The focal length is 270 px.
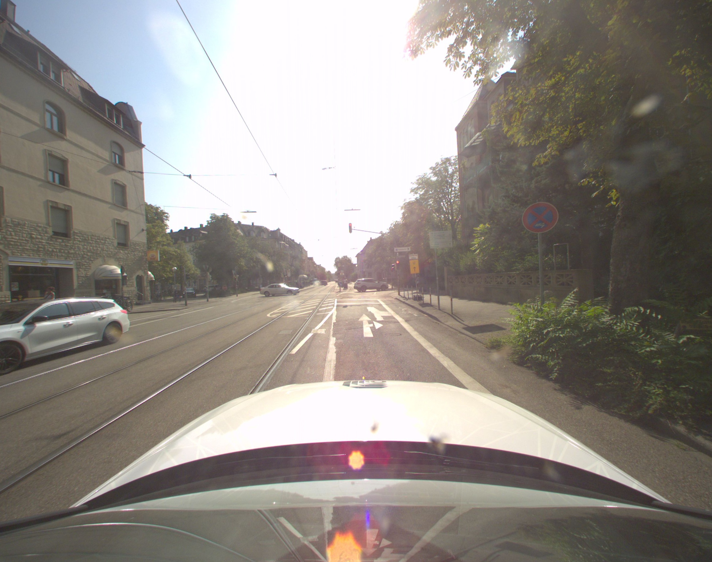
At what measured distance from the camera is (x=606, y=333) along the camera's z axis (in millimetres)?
3679

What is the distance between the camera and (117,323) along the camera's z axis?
8179 millimetres

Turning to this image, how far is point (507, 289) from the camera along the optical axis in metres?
12.1

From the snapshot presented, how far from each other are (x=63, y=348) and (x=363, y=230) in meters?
19.9

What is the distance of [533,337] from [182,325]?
12.4 metres

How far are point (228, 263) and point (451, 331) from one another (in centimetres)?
4656

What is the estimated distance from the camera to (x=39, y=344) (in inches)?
235

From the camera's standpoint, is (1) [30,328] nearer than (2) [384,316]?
Yes

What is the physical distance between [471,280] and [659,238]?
9.65 metres

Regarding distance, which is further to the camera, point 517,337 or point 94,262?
point 94,262

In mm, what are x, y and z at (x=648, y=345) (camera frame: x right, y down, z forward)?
(3562, 812, 3297)

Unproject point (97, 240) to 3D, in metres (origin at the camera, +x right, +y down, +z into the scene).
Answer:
(-20.36, -2.98, 20.62)

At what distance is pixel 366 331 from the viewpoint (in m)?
8.01

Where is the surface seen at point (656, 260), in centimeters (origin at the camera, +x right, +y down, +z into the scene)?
(657, -41, 592)

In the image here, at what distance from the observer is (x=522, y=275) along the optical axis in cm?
1112

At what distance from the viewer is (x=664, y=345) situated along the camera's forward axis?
3117 millimetres

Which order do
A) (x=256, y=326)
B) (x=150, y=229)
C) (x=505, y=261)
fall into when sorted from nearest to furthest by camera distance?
(x=256, y=326) < (x=505, y=261) < (x=150, y=229)

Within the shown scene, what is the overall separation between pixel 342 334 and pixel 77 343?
6.83m

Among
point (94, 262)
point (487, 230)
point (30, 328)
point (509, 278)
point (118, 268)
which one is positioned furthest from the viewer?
point (118, 268)

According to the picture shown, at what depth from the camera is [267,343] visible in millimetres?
6631

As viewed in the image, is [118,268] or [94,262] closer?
[94,262]

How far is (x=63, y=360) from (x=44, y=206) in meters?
18.3

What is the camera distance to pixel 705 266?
5.21 m
